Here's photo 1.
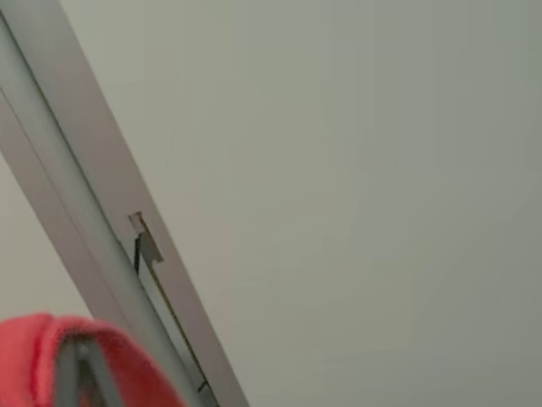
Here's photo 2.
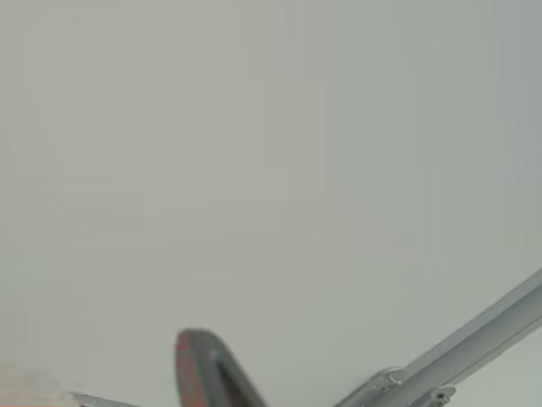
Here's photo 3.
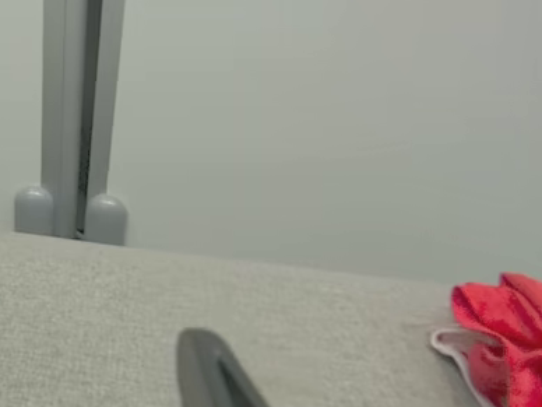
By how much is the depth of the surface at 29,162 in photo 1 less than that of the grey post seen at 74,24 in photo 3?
18.6 cm

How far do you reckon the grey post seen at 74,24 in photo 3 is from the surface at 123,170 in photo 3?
Roughly 13.3 cm

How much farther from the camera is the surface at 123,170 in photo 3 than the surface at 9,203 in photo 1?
24.1 cm

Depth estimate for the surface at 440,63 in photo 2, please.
Roughly 59.4 cm

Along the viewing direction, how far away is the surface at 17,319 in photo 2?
Roughly 61.0 cm

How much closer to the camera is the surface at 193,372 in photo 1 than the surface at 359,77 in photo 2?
13.9 cm

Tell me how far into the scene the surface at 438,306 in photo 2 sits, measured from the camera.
Roughly 84.9 cm

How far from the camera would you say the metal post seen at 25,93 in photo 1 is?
Roughly 37.1 cm

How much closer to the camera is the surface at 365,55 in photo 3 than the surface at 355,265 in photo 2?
14.1 cm

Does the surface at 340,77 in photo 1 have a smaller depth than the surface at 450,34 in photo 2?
Yep

